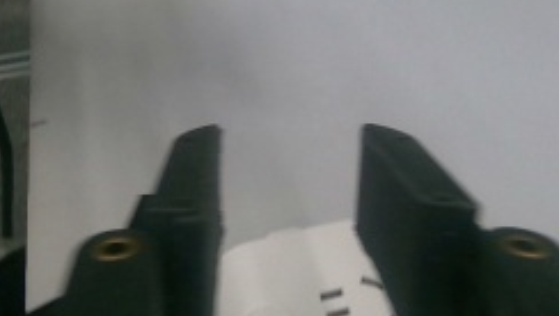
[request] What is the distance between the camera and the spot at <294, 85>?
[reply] 261 mm
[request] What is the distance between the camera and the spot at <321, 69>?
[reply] 269 mm
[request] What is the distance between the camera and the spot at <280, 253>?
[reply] 173 mm
